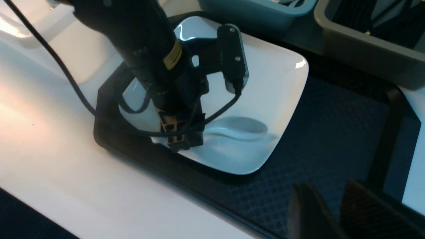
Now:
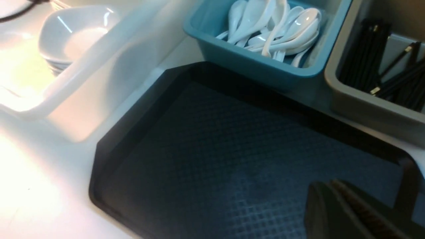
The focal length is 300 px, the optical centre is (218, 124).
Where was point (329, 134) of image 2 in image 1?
[320, 75]
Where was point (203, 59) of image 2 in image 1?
[199, 8]
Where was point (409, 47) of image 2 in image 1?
out of view
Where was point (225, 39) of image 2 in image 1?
out of view
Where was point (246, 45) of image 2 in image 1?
out of view
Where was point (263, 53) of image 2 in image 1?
out of view
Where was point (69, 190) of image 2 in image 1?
[71, 126]
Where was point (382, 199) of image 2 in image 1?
[370, 132]
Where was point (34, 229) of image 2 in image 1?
[39, 160]
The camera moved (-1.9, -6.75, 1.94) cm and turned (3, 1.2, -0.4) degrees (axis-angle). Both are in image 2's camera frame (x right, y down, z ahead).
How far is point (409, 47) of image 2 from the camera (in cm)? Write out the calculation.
In image 1: out of view, so can't triangulate
Estimated depth ≈ 58.1 cm
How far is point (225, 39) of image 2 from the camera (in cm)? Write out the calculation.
In image 1: out of view, so can't triangulate
Estimated depth ≈ 58.5 cm
